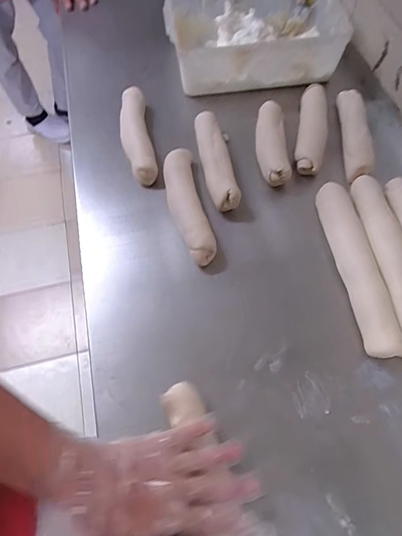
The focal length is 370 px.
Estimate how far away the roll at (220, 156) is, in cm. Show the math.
Edges: (201, 112), (229, 210)
True size: about 17.7 cm
Size in the image = sqrt((229 - 201)^2 + (210 - 112)^2) = 102 px
Depth = focal length * true size / size in the image = 370 * 17.7 / 102 = 64.2 cm
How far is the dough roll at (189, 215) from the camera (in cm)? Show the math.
Edges: (171, 150), (204, 266)
True size: about 19.4 cm
Size in the image = sqrt((204 - 171)^2 + (266 - 150)^2) = 121 px
Depth = focal length * true size / size in the image = 370 * 19.4 / 121 = 59.3 cm
